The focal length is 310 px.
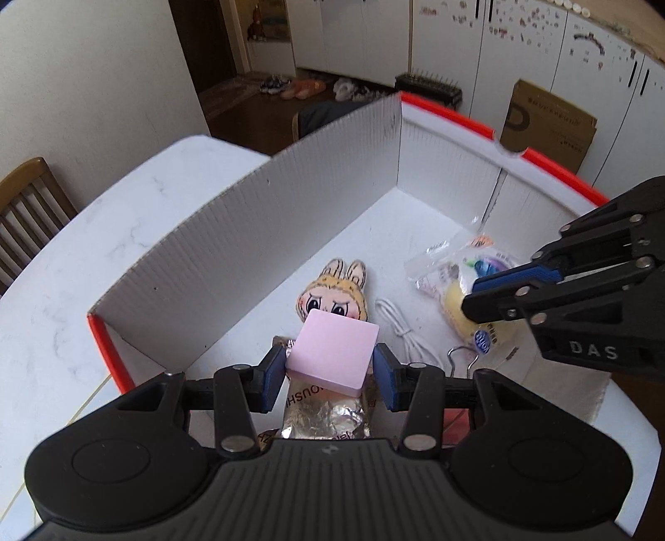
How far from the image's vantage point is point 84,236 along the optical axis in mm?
325

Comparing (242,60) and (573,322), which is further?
(242,60)

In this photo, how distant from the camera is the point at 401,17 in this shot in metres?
1.244

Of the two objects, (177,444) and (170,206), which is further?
(170,206)

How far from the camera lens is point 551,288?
0.105m

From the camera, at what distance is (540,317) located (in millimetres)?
98

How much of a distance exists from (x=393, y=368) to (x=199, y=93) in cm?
300.7

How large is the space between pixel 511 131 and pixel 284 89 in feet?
5.563

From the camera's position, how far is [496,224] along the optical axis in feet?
0.787

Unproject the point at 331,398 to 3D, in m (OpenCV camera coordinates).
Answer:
(0.001, 0.065, 0.159)

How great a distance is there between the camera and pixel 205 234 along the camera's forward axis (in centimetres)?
16.8

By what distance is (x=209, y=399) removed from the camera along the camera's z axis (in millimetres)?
91

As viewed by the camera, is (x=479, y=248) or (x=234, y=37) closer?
(x=479, y=248)

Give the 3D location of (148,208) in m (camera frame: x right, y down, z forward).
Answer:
(-0.227, -0.086, 0.336)

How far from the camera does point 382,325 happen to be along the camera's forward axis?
22.7cm

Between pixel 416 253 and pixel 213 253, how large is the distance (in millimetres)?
168

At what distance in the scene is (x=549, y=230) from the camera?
198mm

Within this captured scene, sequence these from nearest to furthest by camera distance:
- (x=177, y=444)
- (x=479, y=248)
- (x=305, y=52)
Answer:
(x=177, y=444) → (x=479, y=248) → (x=305, y=52)

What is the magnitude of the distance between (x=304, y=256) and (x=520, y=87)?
1483mm

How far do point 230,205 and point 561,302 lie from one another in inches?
6.86

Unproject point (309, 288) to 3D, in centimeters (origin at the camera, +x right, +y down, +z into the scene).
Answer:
(-1.4, 0.8, 22.0)

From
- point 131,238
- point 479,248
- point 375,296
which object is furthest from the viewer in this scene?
point 131,238

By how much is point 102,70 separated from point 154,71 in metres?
0.201
